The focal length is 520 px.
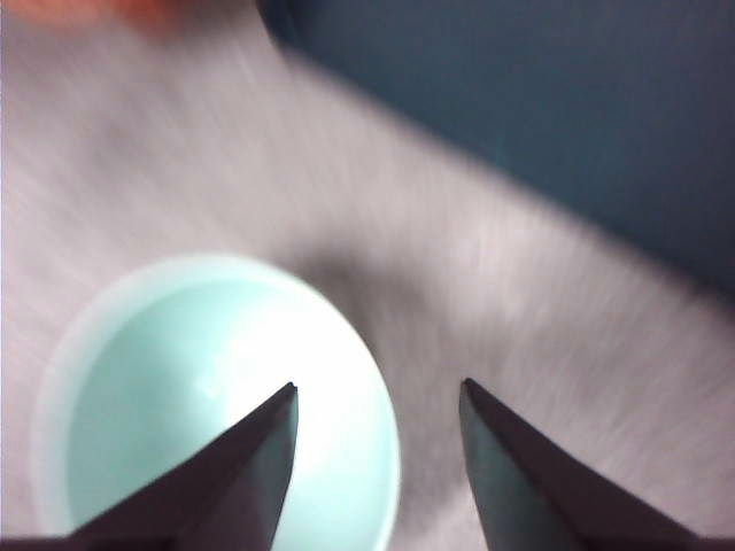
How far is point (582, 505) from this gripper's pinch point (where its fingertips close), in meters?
0.06

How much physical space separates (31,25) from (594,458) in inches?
13.04

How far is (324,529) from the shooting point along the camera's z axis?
18.8cm

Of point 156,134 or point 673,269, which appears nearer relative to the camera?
point 673,269

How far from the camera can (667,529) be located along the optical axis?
0.219 feet

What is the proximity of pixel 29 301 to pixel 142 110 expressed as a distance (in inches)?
4.14

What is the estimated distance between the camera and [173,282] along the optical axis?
0.18 metres

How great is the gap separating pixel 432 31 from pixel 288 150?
0.258 ft

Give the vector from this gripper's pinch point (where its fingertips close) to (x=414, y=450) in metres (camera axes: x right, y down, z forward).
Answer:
(0.014, 0.039, 0.079)

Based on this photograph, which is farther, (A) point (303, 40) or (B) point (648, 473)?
(A) point (303, 40)

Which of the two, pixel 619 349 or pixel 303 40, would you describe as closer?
pixel 619 349

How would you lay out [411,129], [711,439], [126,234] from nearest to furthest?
[711,439] → [411,129] → [126,234]

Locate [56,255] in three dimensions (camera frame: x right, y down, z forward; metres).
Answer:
(-0.151, -0.009, 0.246)

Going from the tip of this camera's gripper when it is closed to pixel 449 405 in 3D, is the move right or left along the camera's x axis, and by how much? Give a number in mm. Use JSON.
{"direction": "right", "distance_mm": 27}

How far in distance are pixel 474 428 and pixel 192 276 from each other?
11.7 cm

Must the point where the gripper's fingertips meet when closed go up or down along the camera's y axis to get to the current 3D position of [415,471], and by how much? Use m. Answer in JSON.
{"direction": "down", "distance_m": 0.047}

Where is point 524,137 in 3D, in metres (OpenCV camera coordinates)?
(0.058, -0.054, 0.204)

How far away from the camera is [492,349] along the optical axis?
0.20 meters

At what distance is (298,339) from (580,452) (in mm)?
117

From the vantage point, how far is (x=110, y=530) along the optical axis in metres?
0.07

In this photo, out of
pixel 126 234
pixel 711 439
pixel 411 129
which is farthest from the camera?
pixel 126 234

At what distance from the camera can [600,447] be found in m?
0.19

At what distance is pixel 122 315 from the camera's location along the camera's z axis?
0.18 meters

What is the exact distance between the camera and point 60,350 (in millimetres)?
239

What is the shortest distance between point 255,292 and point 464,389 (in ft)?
0.34

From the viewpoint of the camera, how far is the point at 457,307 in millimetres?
205

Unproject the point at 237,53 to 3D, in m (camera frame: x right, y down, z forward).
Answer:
(-0.064, -0.101, 0.239)
